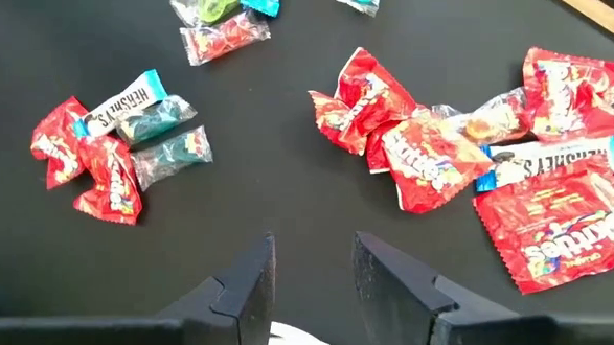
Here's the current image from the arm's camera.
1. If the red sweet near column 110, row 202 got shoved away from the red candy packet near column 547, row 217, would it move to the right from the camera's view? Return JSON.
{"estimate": "no"}
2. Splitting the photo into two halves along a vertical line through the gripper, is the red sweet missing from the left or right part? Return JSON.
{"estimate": "right"}
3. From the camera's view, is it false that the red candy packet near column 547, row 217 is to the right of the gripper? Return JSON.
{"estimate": "no"}
